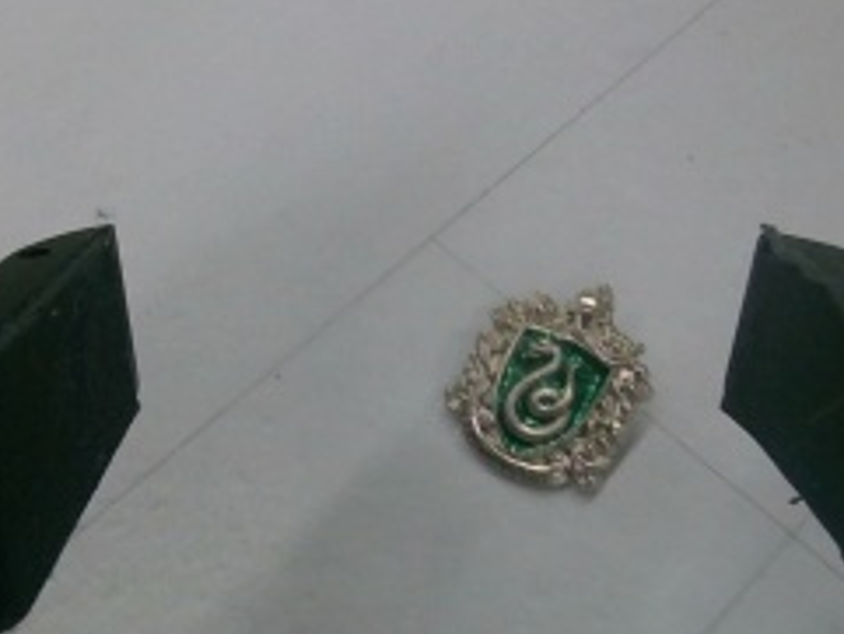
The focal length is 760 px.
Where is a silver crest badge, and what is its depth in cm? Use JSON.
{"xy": [548, 390], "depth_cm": 14.3}
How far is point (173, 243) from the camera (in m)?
0.182
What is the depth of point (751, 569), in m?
0.134
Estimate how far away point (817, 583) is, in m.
0.132
